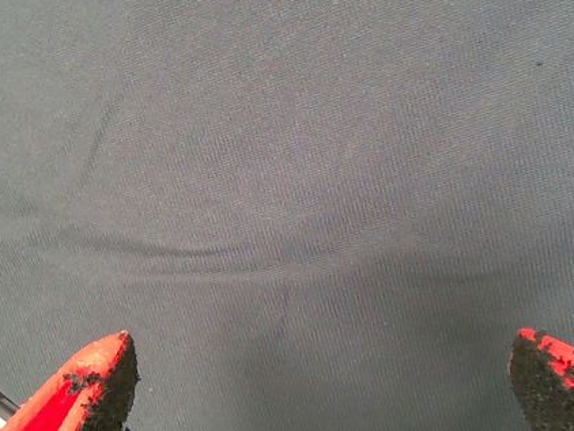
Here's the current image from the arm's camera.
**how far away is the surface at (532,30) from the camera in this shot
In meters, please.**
Roughly 0.141 m.

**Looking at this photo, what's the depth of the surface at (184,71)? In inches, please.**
It's roughly 6.1 in from the lens.

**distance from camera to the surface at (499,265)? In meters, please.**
Roughly 0.150 m.

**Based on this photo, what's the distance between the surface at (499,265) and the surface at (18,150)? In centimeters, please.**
Straight line: 15.1 cm.

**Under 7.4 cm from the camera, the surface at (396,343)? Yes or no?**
no

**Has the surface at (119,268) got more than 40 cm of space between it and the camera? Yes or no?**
no

